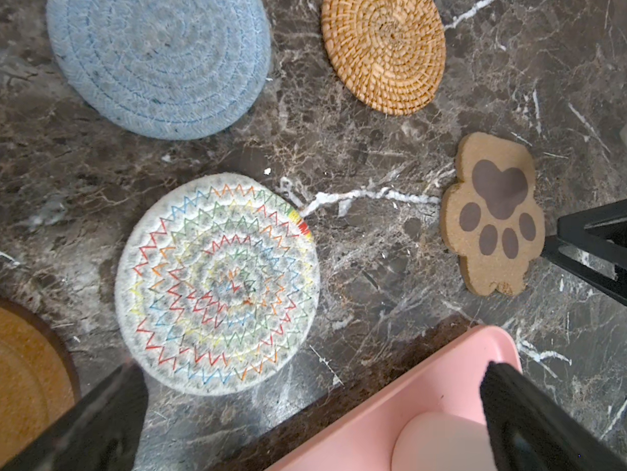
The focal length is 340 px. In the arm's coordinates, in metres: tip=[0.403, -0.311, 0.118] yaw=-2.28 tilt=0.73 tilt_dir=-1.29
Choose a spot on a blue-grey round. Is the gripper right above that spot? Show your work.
Blue-grey round: at (160, 28)
Where the gripper would land: (235, 313)
Gap right in the image ≈ -0.044 m
Gap up in the image ≈ 0.135 m
Image right, in the arm's axes = (cos(yaw), sin(yaw)) = (cos(-2.28), sin(-2.28)) = (-0.651, -0.759)
Image up, in the arm's axes = (-sin(yaw), cos(yaw)) = (0.759, -0.651)
Move = gap right × image right + gap up × image up = -0.044 × (-0.651, -0.759) + 0.135 × (0.759, -0.651) = (0.131, -0.054) m
Target = tip + move = (0.403, -0.311) + (0.131, -0.054) = (0.534, -0.365) m
Length of the move = √(0.131² + (-0.054)²) = 0.142 m
Lined up (within 0.02 m)? 0.142 ≥ 0.02, so no
